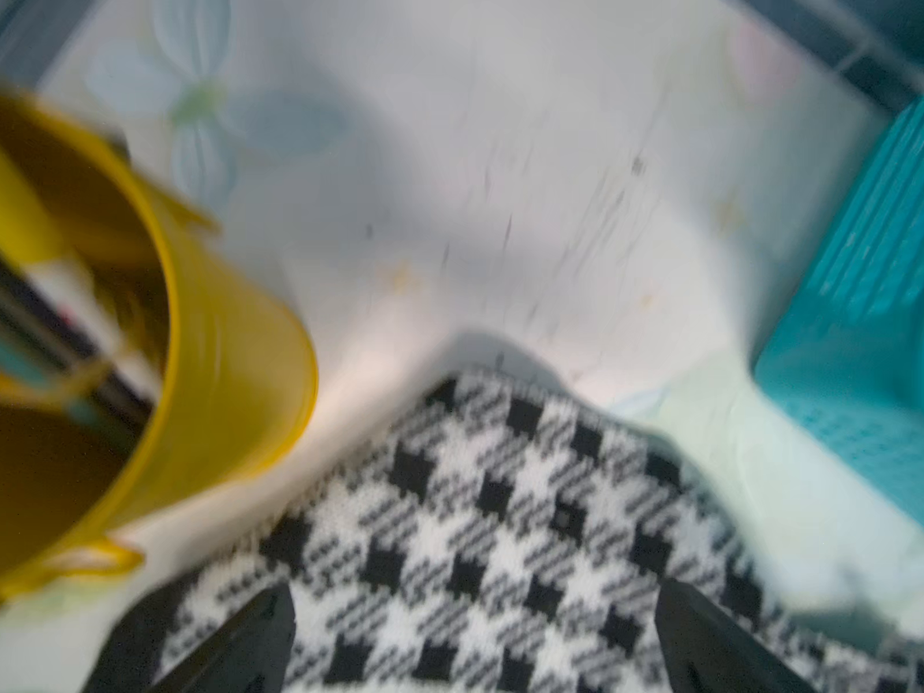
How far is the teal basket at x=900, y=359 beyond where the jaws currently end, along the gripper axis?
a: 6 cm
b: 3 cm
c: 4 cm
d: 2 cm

a: 6 cm

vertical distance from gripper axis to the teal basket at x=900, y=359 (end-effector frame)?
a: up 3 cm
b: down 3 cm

a: up 3 cm

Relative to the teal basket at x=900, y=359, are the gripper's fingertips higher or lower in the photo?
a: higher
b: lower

b: lower

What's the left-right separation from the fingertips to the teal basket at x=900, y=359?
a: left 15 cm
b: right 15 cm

b: right 15 cm

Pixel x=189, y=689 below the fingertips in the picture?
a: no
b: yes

b: yes

